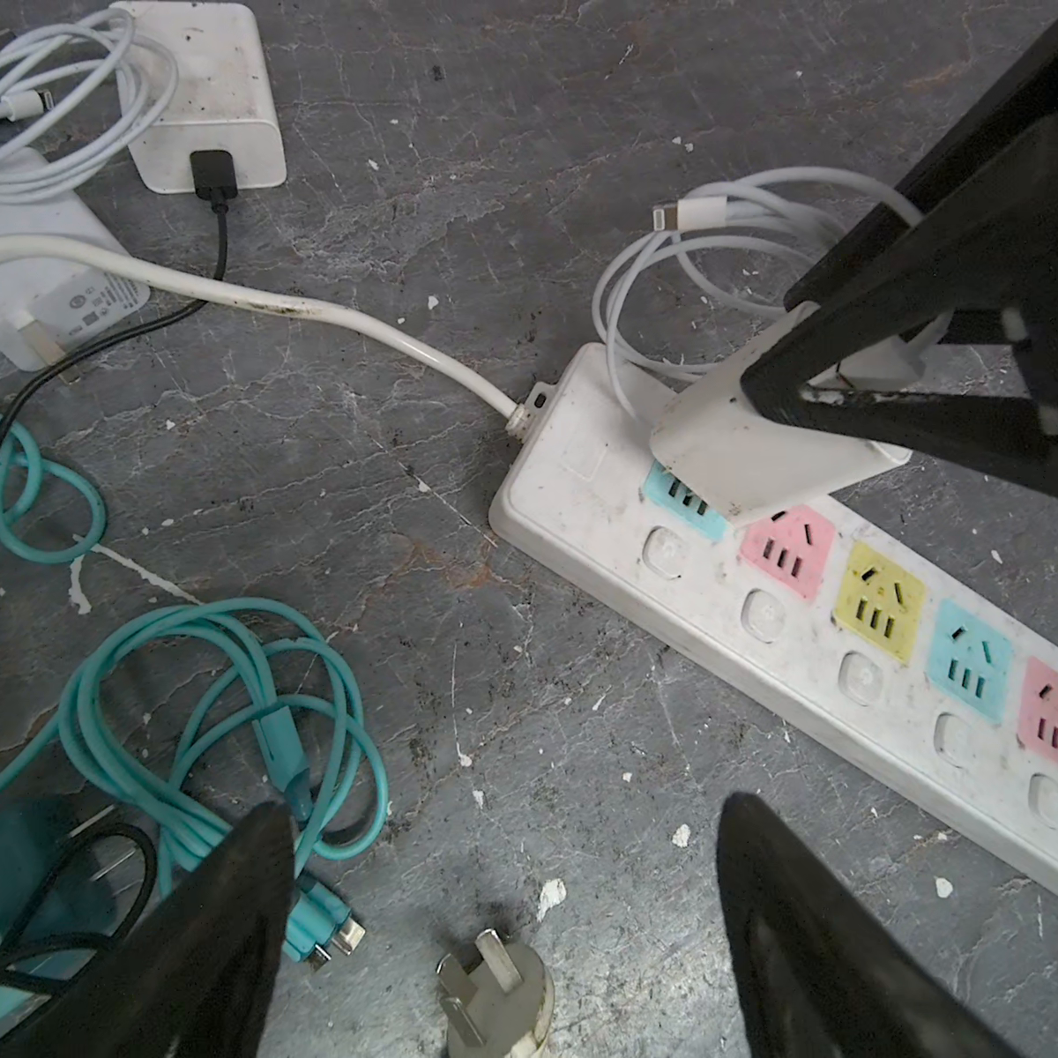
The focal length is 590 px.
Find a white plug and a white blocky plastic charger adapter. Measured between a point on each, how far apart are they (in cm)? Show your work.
White plug: pixel (501, 1001), depth ≈ 17.0 cm
White blocky plastic charger adapter: pixel (219, 115), depth ≈ 22.5 cm
Gap in the image plane ≈ 29.2 cm
Depth gap = 22.5 - 17.0 = 5.5 cm
Distance = sqrt(gap in the image plane^2 + depth gap^2) = sqrt(29.2^2 + 5.5^2) = 29.7 cm
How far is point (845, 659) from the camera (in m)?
0.216
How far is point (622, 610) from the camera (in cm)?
22.6
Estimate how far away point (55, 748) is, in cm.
18.1
